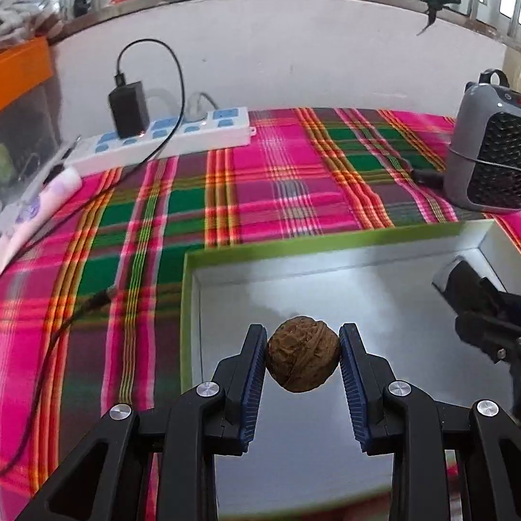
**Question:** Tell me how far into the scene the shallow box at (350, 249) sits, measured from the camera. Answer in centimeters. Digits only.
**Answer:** 19.4

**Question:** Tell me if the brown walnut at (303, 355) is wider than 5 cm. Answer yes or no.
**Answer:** no

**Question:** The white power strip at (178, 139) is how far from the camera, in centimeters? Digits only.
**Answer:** 30.1

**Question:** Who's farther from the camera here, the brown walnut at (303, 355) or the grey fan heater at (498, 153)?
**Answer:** grey fan heater

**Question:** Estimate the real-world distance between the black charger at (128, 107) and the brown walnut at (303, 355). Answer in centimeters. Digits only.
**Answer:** 33.9

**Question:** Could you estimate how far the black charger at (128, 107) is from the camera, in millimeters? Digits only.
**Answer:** 270

